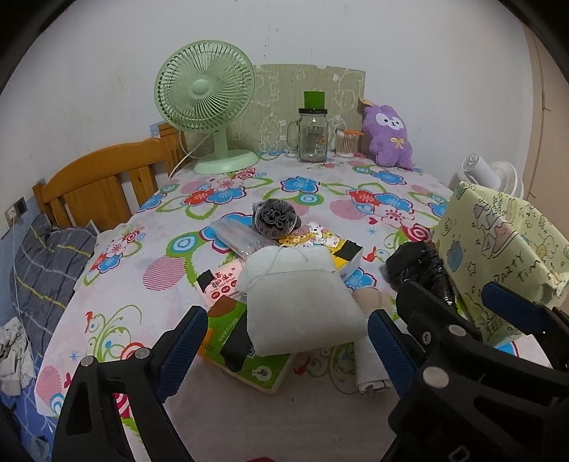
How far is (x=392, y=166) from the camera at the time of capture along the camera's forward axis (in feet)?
1.724

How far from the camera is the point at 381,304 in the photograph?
16.4cm

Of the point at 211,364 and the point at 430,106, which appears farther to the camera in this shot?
the point at 430,106

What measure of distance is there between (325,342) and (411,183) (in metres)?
0.453

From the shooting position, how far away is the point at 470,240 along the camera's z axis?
0.527 feet

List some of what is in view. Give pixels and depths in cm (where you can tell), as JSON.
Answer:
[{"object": "green desk fan", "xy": [206, 103], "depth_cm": 34.7}, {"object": "toothpick pot", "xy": [347, 142], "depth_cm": 54.9}, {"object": "purple plush", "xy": [389, 138], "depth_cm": 49.5}, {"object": "glass jar", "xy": [313, 135]}, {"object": "rolled white cloth", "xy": [370, 366], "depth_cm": 12.2}, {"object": "yellow-green fabric box", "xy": [498, 256]}]

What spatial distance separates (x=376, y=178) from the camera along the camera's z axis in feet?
1.449

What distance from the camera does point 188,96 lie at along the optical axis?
32.6cm

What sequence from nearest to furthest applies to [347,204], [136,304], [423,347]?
[423,347], [136,304], [347,204]

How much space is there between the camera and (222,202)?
358 millimetres

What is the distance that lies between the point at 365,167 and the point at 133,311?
562 mm

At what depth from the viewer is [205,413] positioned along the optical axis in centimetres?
11.1

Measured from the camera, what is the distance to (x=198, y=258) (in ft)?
0.795

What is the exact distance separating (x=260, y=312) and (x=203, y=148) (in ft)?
2.105

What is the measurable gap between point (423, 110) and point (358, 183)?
499 millimetres

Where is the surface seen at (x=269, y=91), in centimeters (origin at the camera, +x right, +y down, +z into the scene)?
(-5.1, -46.1, 51.9)

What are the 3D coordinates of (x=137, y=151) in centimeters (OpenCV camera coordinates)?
(-48.9, -31.8, 54.3)

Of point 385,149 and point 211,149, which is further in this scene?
point 211,149
